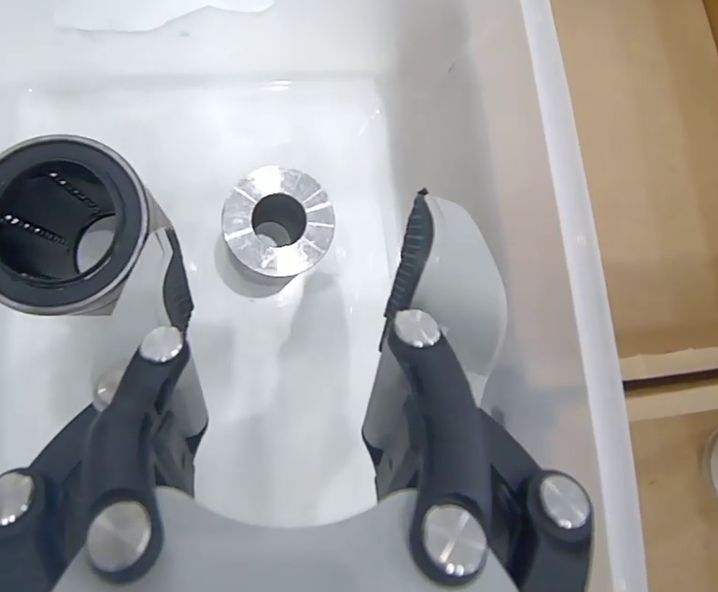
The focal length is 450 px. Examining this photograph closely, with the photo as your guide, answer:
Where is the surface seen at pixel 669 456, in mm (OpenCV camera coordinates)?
(147, 76, 233)

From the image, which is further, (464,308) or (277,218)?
(277,218)

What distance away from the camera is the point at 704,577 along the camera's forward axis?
0.772 feet

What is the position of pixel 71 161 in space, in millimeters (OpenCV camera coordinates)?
(-82, -37, 113)

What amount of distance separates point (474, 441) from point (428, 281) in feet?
0.121

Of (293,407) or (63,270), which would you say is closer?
(63,270)

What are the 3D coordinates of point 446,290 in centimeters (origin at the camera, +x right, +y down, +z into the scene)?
(1.8, -0.1, 10.2)

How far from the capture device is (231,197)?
14.3cm

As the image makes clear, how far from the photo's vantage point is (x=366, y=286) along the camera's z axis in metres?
0.204

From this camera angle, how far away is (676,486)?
0.764 feet

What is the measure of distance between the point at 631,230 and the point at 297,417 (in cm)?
18.9

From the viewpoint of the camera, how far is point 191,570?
2.26 inches

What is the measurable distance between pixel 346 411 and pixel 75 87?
0.186 metres

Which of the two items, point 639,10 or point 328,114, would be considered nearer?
point 328,114

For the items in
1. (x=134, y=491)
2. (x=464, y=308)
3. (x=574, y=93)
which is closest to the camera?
(x=134, y=491)

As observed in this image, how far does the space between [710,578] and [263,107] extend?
312 millimetres

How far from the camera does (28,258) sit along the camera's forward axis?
0.126 m

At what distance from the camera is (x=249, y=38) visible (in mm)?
165

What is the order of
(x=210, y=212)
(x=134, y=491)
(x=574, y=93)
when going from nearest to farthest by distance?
(x=134, y=491) < (x=210, y=212) < (x=574, y=93)

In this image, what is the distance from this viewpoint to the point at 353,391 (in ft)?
0.658

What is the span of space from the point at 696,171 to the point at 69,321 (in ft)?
1.053

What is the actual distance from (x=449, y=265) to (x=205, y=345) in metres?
0.122

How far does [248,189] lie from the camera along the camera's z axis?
0.144 metres
